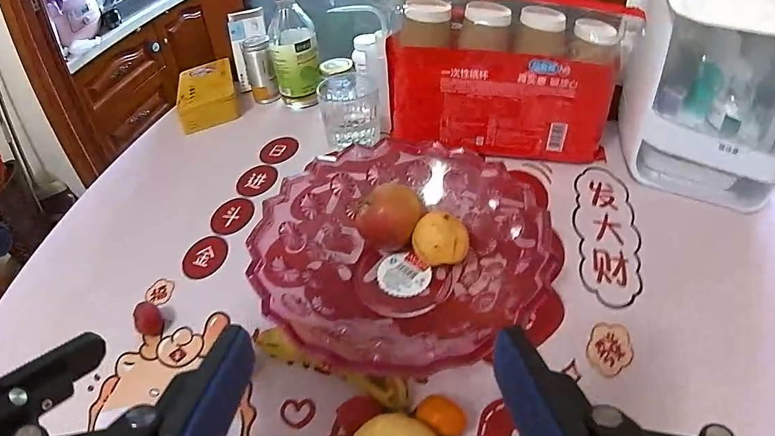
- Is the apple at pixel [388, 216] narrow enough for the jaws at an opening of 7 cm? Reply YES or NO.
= YES
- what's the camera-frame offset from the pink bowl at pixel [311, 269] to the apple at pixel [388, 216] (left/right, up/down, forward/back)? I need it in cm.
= right by 7.4, up by 5.1 and back by 0.4
